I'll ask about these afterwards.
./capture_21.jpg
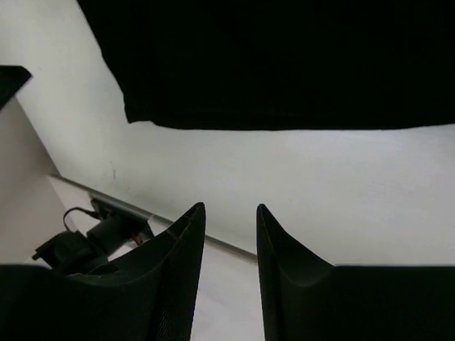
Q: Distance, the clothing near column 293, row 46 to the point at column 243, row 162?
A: approx 143 millimeters
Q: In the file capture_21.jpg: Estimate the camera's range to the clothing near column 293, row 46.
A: Estimated at 217 millimeters.
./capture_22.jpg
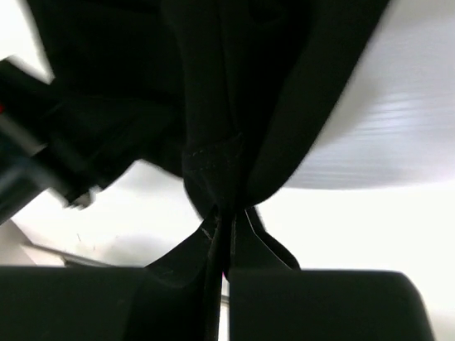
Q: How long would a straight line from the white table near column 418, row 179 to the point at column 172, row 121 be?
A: Straight line: 178 millimeters.
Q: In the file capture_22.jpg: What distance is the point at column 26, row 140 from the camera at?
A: It's 199 millimeters away.
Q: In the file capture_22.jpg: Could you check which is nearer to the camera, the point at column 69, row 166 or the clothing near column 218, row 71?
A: The clothing near column 218, row 71, I think.
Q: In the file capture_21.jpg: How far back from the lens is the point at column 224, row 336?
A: Looks like 645 millimeters.
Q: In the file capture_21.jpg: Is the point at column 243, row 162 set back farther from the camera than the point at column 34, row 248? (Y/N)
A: N
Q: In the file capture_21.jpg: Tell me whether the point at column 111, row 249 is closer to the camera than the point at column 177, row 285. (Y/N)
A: N
